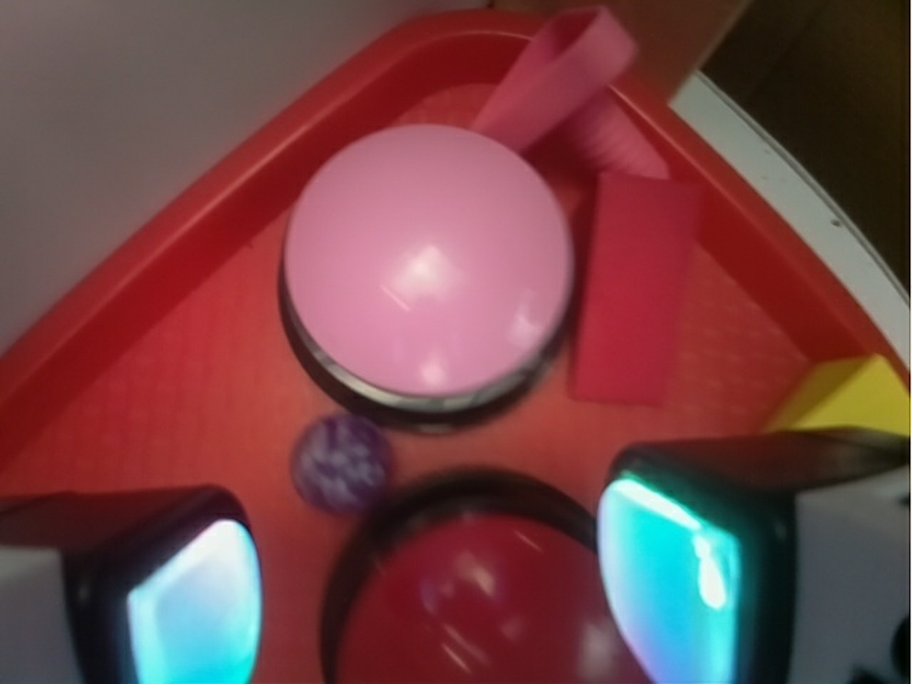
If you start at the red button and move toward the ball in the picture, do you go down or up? Up.
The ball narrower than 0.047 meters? Yes.
